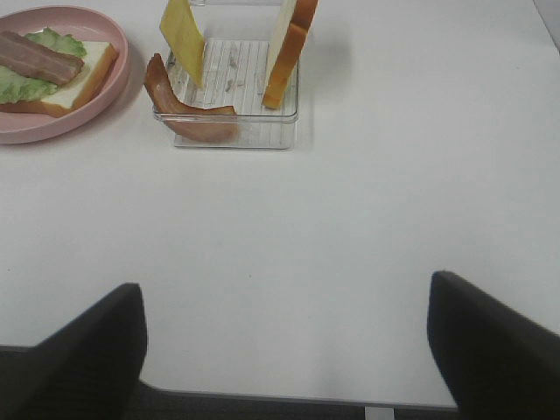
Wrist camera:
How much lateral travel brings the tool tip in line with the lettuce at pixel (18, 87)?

25.3 centimeters to the left

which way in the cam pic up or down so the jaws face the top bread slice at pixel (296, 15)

up

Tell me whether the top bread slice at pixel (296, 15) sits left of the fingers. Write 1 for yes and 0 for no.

0

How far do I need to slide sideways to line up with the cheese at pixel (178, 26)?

9.7 centimeters to the left

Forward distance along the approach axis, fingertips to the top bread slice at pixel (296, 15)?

30.2 centimeters

